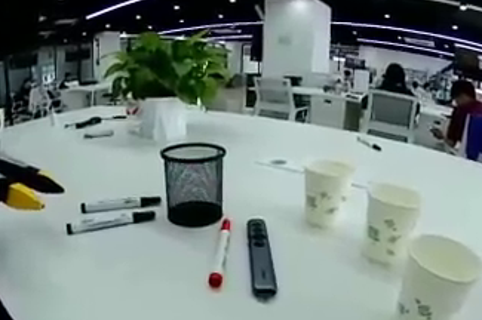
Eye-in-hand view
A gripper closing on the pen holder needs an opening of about 7.4 cm.
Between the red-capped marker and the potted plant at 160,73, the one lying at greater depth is the potted plant.
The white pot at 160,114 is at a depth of 87.2 cm.
